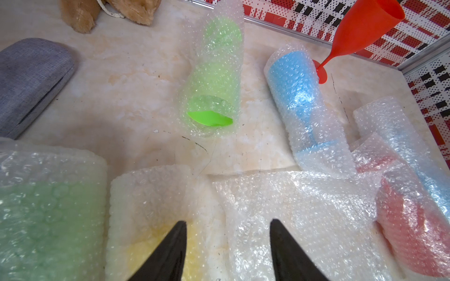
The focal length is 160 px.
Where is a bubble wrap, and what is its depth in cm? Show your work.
Location: (317, 141)
Endpoints: (284, 46), (330, 174)
Size in the image = √((330 − 284)² + (174 − 46)²) = 136 px
Actual size ≈ 23.3 cm
Distance from the camera = focal length × actual size / size in the image = 160 × 23.3 / 136 = 27.4 cm
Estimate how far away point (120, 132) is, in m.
0.238
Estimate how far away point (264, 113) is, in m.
0.328
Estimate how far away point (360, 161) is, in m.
0.290
